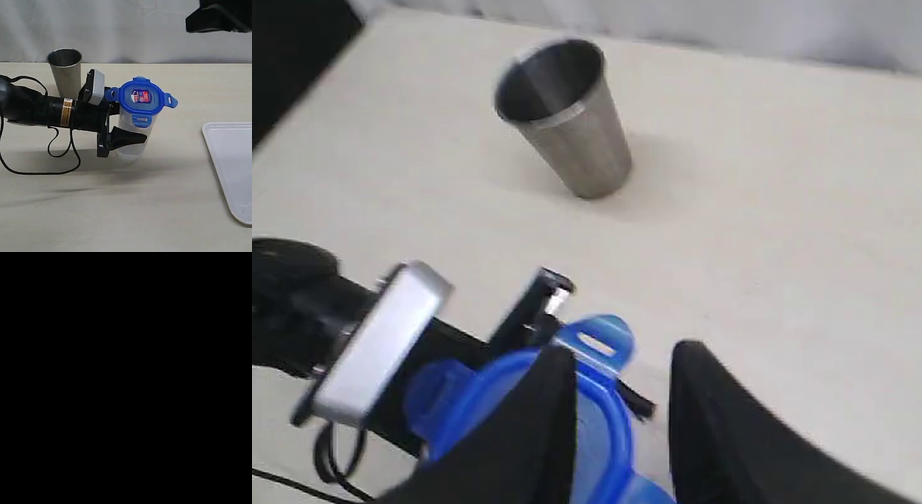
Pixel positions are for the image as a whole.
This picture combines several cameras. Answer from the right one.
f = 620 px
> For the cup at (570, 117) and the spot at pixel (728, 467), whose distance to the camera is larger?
cup at (570, 117)
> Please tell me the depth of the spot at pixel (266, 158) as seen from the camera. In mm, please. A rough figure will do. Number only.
725
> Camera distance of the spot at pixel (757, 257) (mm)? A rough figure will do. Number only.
458
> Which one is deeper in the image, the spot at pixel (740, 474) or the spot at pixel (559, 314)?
spot at pixel (559, 314)
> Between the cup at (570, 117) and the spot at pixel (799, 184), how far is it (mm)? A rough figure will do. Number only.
185
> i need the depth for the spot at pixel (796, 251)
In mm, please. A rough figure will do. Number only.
451
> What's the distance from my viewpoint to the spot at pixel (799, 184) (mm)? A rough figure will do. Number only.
478
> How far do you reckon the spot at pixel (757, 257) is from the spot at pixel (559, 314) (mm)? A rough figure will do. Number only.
156
